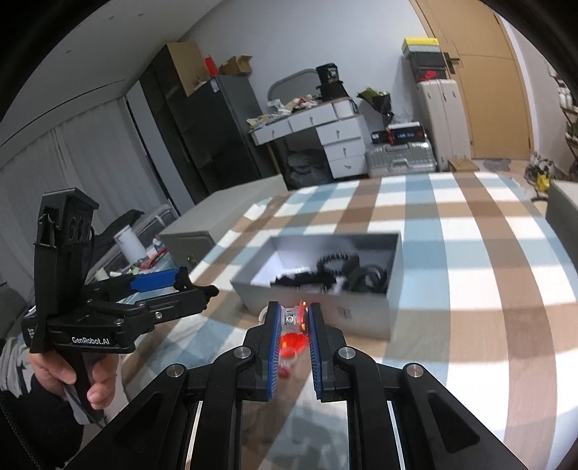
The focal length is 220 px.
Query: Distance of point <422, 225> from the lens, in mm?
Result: about 315 mm
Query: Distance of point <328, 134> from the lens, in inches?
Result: about 61.3 in
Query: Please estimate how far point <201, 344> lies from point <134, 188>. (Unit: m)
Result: about 3.457 m
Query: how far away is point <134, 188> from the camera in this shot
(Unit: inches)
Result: about 103.5 in
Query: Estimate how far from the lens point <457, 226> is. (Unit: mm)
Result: about 278 mm
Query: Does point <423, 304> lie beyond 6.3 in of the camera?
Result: yes
